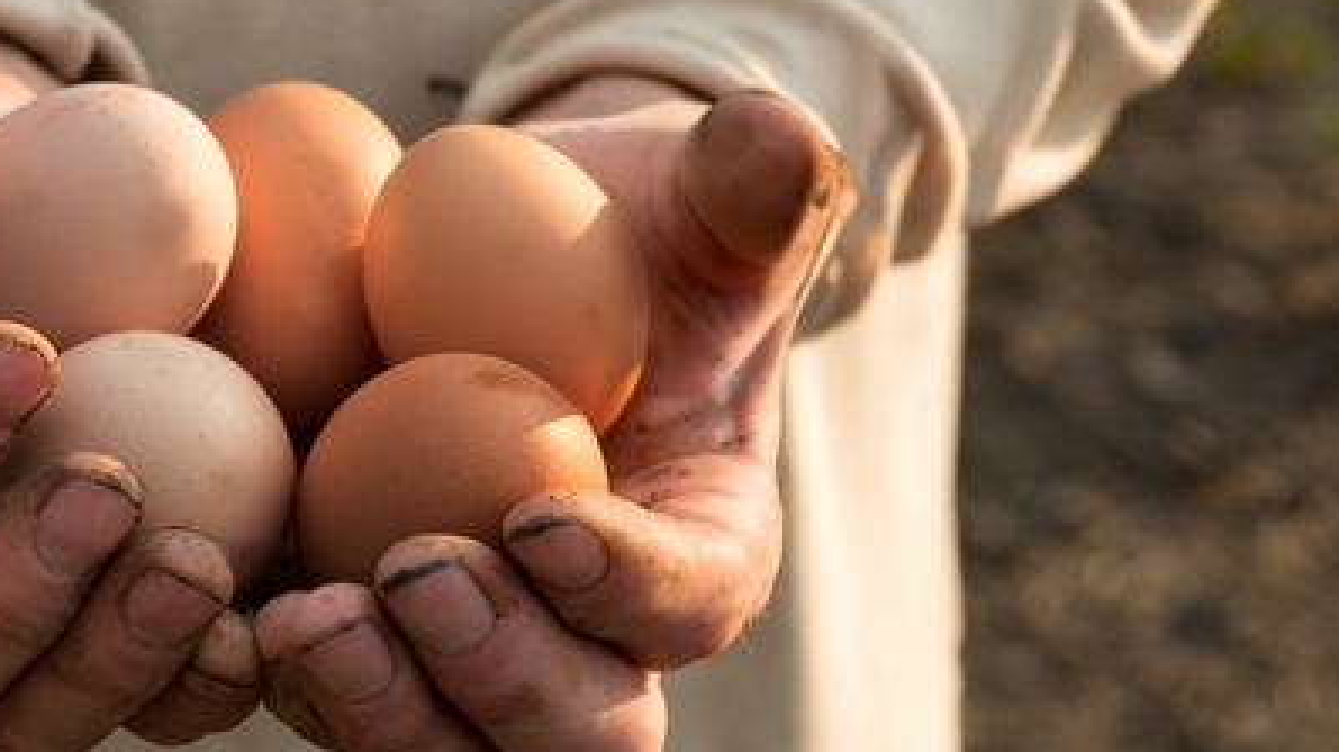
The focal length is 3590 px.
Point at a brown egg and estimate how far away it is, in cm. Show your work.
Pixel: (298, 241)
Edge pixels: (298, 426), (301, 82)
Apparent size = √((301 − 298)² + (426 − 82)²) = 344 px
Actual size ≈ 5.7 cm
Distance from the camera = focal length × actual size ÷ apparent size = 3590 × 5.7 ÷ 344 = 59.5 cm
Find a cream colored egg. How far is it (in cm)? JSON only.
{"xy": [75, 220], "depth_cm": 56.2}
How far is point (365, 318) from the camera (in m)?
0.603
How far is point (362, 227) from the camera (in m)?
0.596
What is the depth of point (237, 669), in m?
0.499
